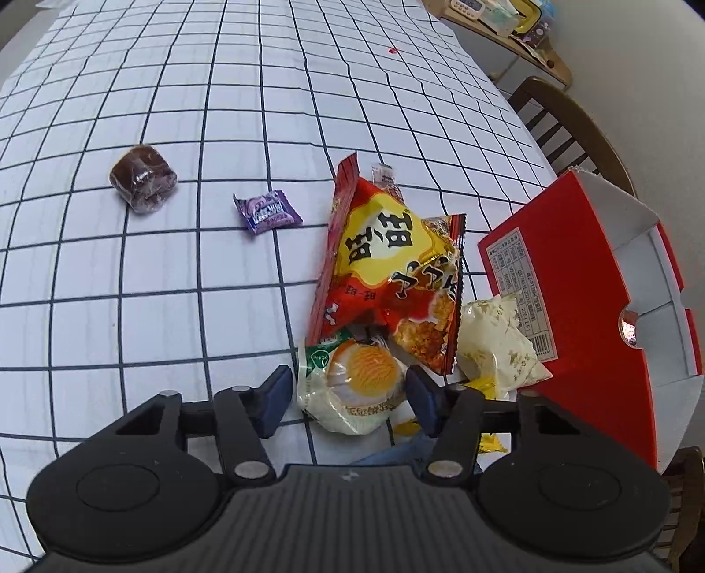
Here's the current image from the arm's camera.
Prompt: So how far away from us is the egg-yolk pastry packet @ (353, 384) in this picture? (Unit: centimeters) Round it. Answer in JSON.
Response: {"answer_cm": 14}

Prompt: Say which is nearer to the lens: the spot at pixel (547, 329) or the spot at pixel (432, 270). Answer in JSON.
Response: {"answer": "spot at pixel (432, 270)"}

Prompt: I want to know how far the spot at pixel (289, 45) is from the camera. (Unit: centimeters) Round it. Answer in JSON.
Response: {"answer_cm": 29}

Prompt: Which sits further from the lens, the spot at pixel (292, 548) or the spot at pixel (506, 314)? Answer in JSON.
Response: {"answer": "spot at pixel (506, 314)"}

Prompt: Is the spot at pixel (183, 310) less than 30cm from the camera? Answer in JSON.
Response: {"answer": true}

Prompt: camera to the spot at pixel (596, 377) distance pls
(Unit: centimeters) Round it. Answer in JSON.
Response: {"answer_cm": 16}

